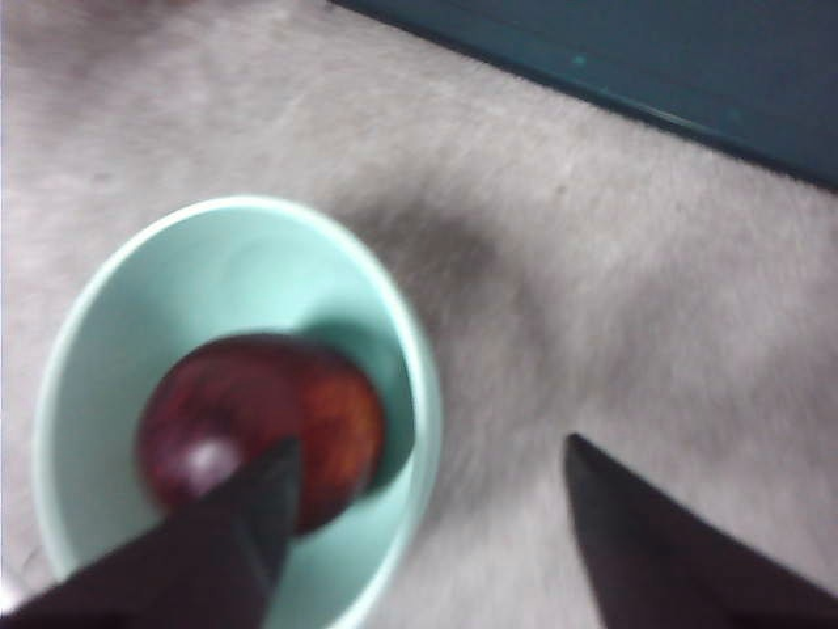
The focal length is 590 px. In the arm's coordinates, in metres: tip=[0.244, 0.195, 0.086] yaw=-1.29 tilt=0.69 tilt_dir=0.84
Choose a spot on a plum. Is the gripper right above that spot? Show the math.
Plum: at (255, 425)
Spot straight below the gripper: (512, 448)
Error right in the image ≈ -0.048 m
Error up in the image ≈ 0.006 m
Image right, in the arm's axes = (cos(yaw), sin(yaw)) = (cos(-1.29), sin(-1.29)) = (0.277, -0.961)
Image up, in the arm's axes = (-sin(yaw), cos(yaw)) = (0.961, 0.277)
Move = error right * image right + error up * image up = -0.048 * (0.277, -0.961) + 0.006 * (0.961, 0.277) = (-0.008, 0.048) m
Target = tip + move = (0.244, 0.195) + (-0.008, 0.048) = (0.236, 0.243) m
Length of the move = sqrt((-0.008)^2 + 0.048^2) = 0.049 m
Lined up (within 0.02 m)? 0.049 >= 0.02, so no
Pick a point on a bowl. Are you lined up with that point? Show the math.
Bowl: at (422, 380)
Spot straight below the gripper: (512, 448)
Error right in the image ≈ -0.009 m
Error up in the image ≈ 0.017 m
Image right, in the arm's axes = (cos(yaw), sin(yaw)) = (cos(-1.29), sin(-1.29)) = (0.277, -0.961)
Image up, in the arm's axes = (-sin(yaw), cos(yaw)) = (0.961, 0.277)
Move = error right * image right + error up * image up = -0.009 * (0.277, -0.961) + 0.017 * (0.961, 0.277) = (0.014, 0.013) m
Target = tip + move = (0.244, 0.195) + (0.014, 0.013) = (0.258, 0.208) m
Length of the move = sqrt(0.014^2 + 0.013^2) = 0.019 m
Lined up (within 0.02 m)? 0.019 < 0.02, so yes
